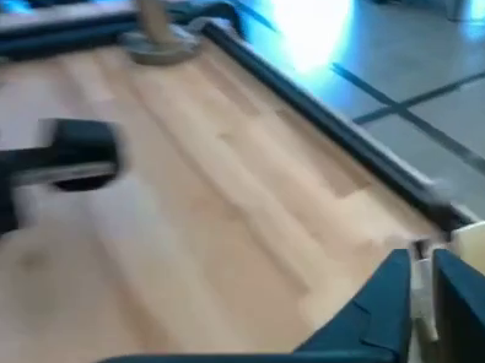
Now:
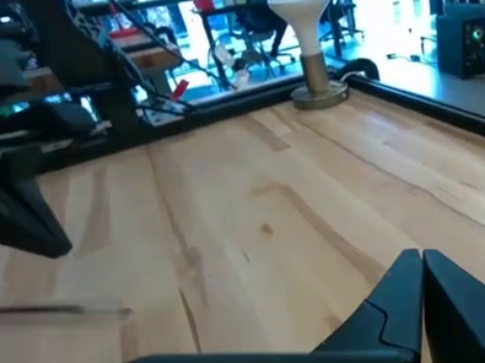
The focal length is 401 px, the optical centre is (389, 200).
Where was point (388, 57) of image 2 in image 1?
out of view
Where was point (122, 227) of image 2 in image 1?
out of view
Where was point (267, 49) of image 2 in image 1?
out of view
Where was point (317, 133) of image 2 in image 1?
[143, 105]
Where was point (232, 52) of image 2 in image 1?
out of view
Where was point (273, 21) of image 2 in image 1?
out of view
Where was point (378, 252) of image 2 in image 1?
[165, 306]
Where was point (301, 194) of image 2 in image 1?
[95, 205]
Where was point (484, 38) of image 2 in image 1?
out of view
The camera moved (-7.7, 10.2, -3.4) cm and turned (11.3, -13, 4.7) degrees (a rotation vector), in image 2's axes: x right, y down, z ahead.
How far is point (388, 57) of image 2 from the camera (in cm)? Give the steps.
Match in image 1: out of view, so can't triangulate
Depth ≈ 450.6 cm
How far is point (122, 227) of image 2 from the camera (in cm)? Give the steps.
Match in image 1: out of view, so can't triangulate
Depth ≈ 40.6 cm
